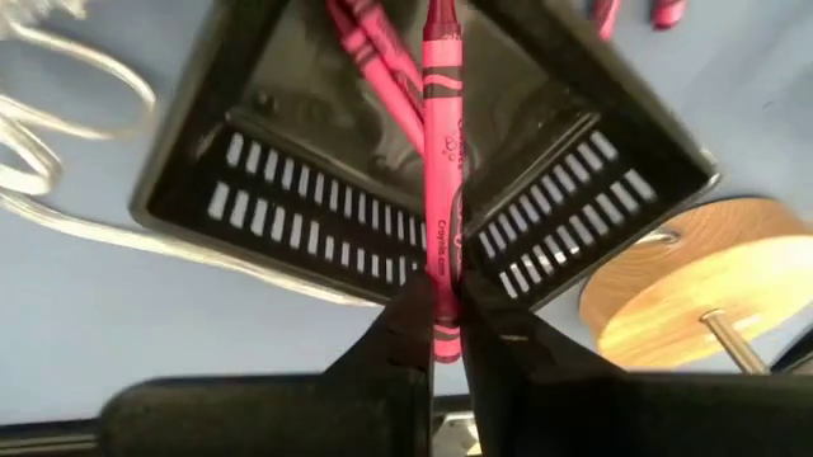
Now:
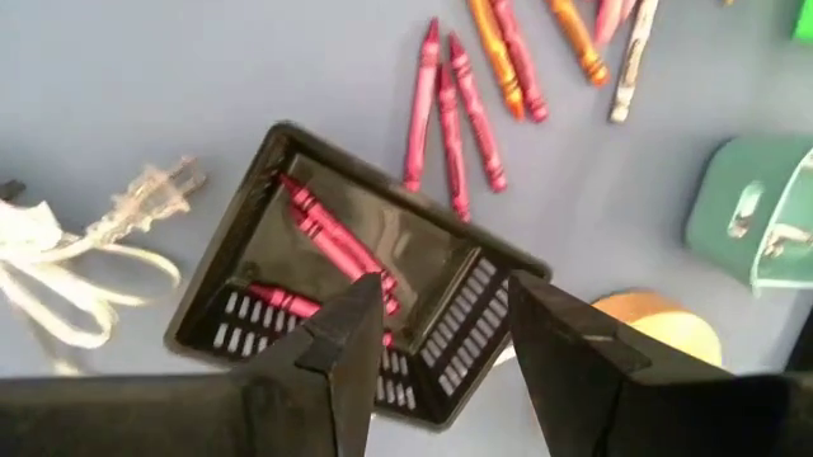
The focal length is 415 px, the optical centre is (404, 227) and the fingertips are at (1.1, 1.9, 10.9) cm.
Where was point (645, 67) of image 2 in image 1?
out of view
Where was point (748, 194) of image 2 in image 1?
out of view
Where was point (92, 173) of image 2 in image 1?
out of view
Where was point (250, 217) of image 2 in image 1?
[266, 13]
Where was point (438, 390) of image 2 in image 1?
[497, 285]
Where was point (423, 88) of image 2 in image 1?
out of view
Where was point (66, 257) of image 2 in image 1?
out of view
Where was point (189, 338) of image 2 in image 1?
[171, 207]
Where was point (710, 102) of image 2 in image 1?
out of view
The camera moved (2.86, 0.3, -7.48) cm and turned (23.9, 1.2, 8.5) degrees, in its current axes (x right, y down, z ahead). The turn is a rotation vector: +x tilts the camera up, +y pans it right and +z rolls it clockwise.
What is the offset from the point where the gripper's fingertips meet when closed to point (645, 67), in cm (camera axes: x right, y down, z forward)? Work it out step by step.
In image 1: out of view, so can't triangulate
Estimated depth ~ 24.9 cm
Right of the camera ~ 14.7 cm
Down from the camera ~ -9.7 cm
From the fingertips = (right, down, depth) - fingertips = (14.7, -9.7, 24.9) - (1.1, 1.9, 10.9) = (13.6, -11.6, 14.0) cm
If I closed now, would that point be between the fingertips? no
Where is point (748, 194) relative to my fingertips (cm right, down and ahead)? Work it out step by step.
In image 1: out of view, so can't triangulate
Estimated depth ~ 24.7 cm
Right of the camera ~ 20.8 cm
Down from the camera ~ -1.9 cm
From the fingertips = (right, down, depth) - fingertips = (20.8, -1.9, 24.7) - (1.1, 1.9, 10.9) = (19.7, -3.8, 13.8) cm
If I closed now, would that point be between the fingertips? no
